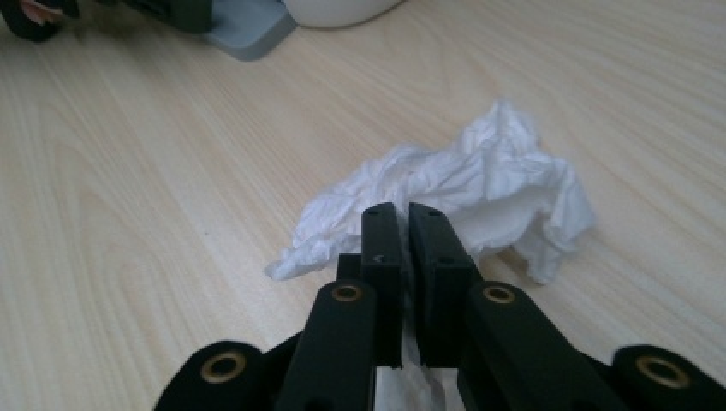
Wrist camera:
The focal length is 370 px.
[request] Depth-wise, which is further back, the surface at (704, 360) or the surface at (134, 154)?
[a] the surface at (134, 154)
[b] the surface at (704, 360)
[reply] a
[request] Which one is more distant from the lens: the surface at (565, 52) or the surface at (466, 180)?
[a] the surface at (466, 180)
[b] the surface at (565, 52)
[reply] b
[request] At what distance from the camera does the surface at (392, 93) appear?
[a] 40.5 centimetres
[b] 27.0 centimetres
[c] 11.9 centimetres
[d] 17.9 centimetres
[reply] d
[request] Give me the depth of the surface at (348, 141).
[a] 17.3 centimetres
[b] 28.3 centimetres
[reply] a
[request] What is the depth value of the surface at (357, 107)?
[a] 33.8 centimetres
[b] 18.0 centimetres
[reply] b
